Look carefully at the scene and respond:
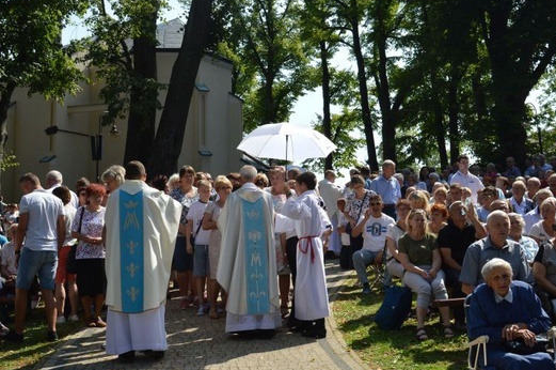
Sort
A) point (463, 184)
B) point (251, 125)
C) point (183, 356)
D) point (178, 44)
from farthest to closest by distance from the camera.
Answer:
point (251, 125) → point (178, 44) → point (463, 184) → point (183, 356)

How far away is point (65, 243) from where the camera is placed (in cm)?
1143

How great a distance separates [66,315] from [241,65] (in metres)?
37.8

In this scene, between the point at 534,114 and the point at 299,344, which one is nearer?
the point at 299,344

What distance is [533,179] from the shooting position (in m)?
13.9

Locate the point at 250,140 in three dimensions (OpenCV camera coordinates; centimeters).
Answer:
(-52, -83, 1427)

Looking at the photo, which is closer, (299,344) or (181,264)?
(299,344)

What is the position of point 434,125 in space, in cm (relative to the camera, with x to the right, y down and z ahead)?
(806, -304, 3950)

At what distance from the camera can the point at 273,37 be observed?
4714 cm

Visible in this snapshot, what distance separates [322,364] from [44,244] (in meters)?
3.96

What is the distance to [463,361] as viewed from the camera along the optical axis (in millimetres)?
8420

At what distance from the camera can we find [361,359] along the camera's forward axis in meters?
8.89

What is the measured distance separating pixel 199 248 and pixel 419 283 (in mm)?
3468

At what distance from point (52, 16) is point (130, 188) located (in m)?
17.3

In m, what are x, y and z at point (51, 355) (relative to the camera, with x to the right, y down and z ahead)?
(-2.70, 2.03, 9.02)

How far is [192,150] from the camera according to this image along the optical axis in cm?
4118

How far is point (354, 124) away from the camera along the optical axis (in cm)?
5116

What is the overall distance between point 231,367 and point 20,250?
358cm

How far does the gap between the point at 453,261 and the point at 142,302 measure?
4157 millimetres

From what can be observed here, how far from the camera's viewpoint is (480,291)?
22.5ft

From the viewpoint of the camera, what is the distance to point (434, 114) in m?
37.3

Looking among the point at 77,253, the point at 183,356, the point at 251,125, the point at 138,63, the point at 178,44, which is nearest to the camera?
the point at 183,356

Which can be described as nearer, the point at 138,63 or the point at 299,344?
the point at 299,344
